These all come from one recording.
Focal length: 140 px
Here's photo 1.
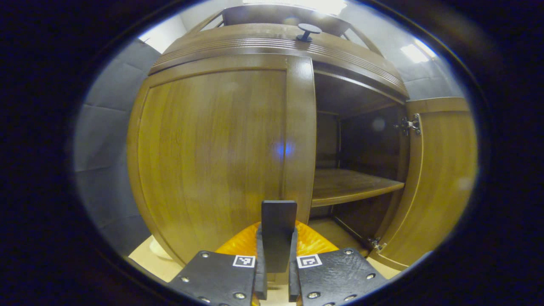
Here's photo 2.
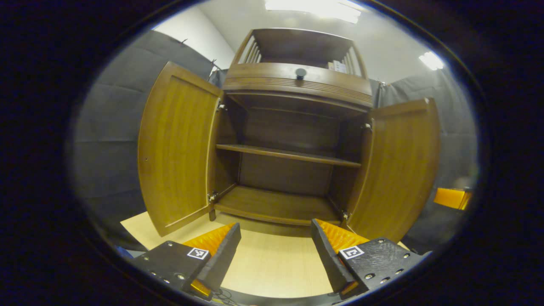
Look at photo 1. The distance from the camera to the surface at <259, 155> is 0.14 m.
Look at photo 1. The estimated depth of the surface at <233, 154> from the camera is 0.13 m.
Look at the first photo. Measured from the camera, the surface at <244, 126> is 0.13 m away.
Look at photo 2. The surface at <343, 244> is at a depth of 0.07 m.
